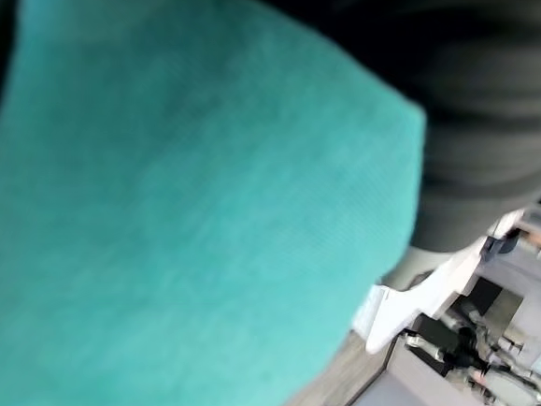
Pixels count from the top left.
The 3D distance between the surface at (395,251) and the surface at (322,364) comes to 0.03 metres.
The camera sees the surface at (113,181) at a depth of 0.05 metres.
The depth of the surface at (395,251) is 0.06 metres.
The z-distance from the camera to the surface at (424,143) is 0.06 metres.
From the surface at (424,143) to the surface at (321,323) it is 0.04 metres.
